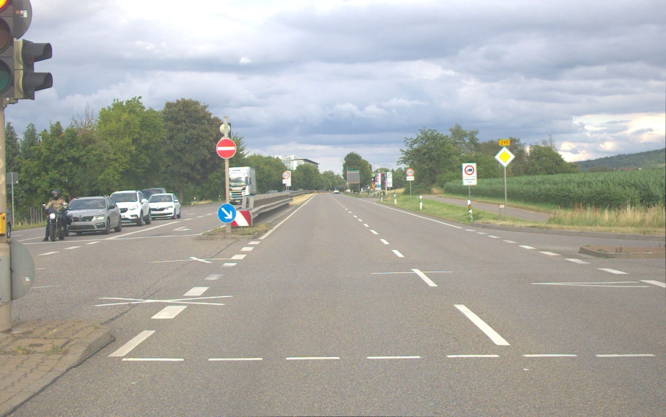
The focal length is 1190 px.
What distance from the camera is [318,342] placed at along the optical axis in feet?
38.6

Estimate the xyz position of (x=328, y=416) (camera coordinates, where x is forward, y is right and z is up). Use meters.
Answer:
(8.05, -0.02, -1.42)

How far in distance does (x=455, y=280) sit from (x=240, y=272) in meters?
4.01

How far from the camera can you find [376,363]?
10.4 m

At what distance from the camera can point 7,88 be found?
10920 mm

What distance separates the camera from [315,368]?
10.1 meters

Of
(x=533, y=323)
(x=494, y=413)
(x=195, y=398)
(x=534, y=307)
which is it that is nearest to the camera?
(x=494, y=413)

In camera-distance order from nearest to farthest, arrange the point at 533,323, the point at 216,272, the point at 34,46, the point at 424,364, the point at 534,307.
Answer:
the point at 424,364 < the point at 34,46 < the point at 533,323 < the point at 534,307 < the point at 216,272

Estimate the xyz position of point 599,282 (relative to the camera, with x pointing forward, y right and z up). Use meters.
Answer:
(19.44, 4.39, -1.27)

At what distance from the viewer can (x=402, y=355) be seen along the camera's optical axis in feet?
35.8

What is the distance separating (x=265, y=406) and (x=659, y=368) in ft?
12.0

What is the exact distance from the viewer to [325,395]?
883 centimetres

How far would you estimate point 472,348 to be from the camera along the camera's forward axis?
11269mm

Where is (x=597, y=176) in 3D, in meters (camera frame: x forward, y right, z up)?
(75.87, 17.05, 1.74)

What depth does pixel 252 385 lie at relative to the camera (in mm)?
9242

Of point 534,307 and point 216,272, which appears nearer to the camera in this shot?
point 534,307

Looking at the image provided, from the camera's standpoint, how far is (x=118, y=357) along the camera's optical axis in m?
10.6

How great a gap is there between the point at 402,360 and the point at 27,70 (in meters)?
4.44

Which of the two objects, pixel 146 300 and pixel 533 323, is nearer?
pixel 533 323

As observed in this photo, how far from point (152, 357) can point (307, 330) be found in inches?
96.6

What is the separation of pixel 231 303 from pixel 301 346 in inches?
171

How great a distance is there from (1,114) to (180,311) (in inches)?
176
